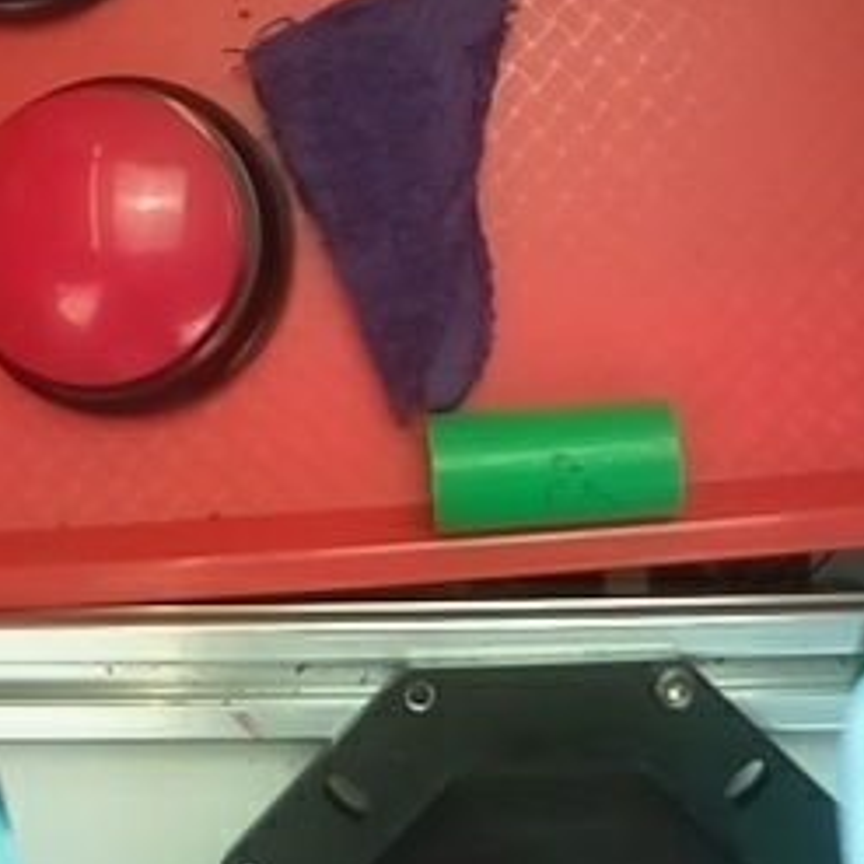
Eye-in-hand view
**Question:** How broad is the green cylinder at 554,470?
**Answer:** Roughly 2.8 cm

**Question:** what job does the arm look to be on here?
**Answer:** Tabletop object manipulation on a tray

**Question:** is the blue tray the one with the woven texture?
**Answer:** The tray with the woven texture is red, not blue.

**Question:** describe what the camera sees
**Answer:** A red textured tray holds a red-domed button with a dark base, a dark purple cloth and a green cylinder, with a metal rail and a black bracket-like part below.

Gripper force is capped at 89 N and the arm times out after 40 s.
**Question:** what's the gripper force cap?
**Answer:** The gripper force cap is 89 N.

